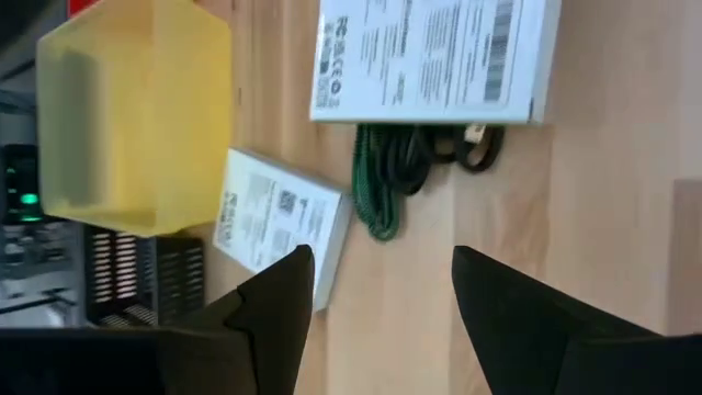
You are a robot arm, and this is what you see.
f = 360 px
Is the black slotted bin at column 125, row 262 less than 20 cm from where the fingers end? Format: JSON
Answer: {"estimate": false}
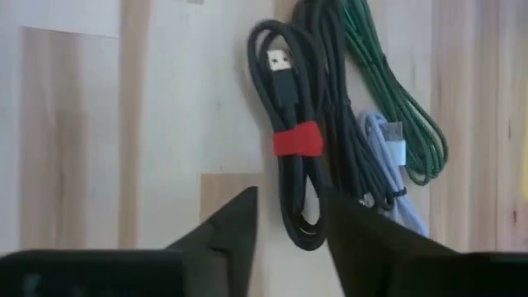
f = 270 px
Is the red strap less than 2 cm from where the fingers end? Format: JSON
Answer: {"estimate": false}
